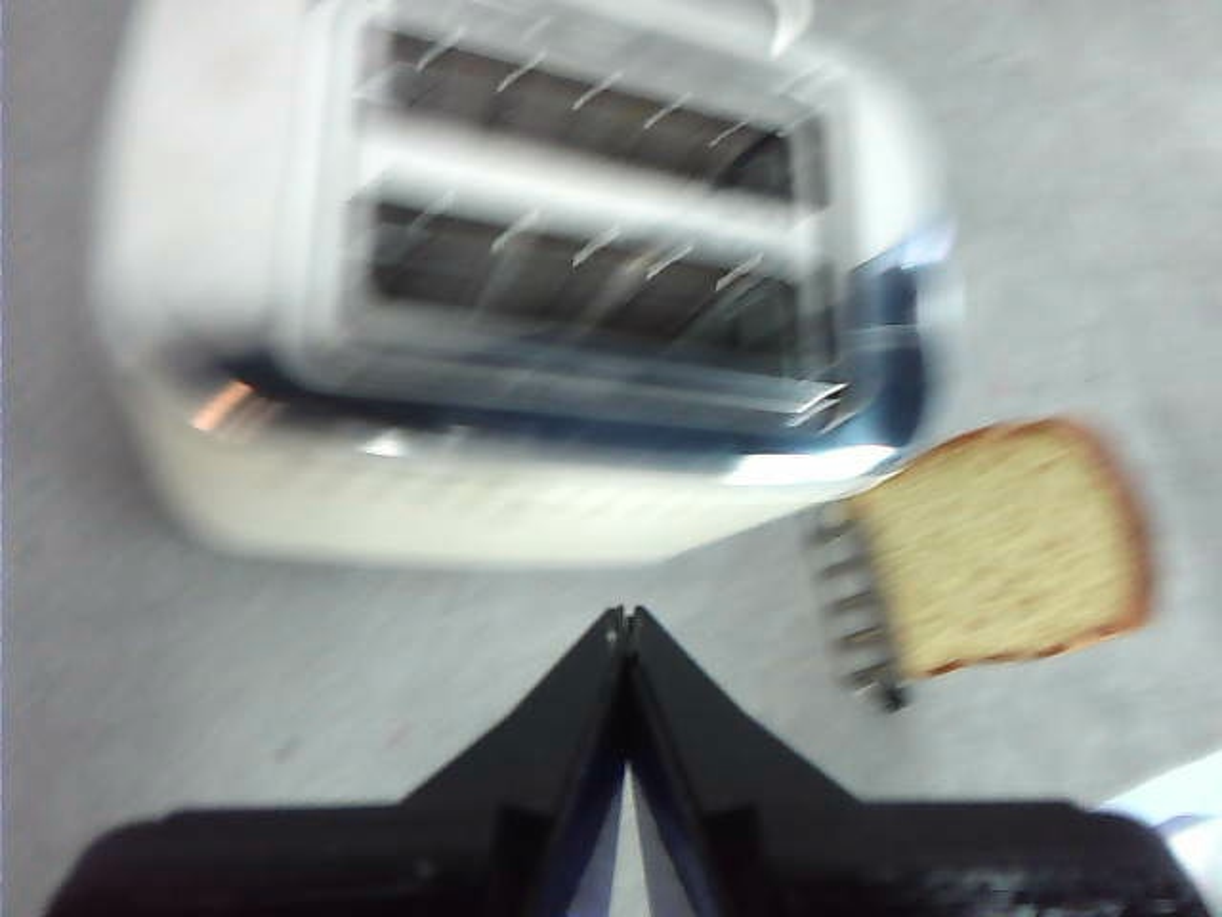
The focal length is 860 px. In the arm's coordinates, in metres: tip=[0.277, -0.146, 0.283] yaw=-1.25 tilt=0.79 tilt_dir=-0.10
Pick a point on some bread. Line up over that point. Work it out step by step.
Bread: pixel (1003, 545)
Where the gripper would land: (386, 725)
Error right in the image ≈ 0.264 m
Error up in the image ≈ 0.081 m
Image right, in the arm's axes = (cos(yaw), sin(yaw)) = (cos(-1.25), sin(-1.25)) = (0.315, -0.949)
Image up, in the arm's axes = (-sin(yaw), cos(yaw)) = (0.949, 0.315)
Move = error right × image right + error up × image up = 0.264 × (0.315, -0.949) + 0.081 × (0.949, 0.315) = (0.160, -0.225) m
Target = tip + move = (0.277, -0.146) + (0.160, -0.225) = (0.437, -0.371) m
Distance to move = √(0.160² + (-0.225)²) = 0.276 m
Lined up before moving (within 0.02 m)? 0.276 ≥ 0.02, so no
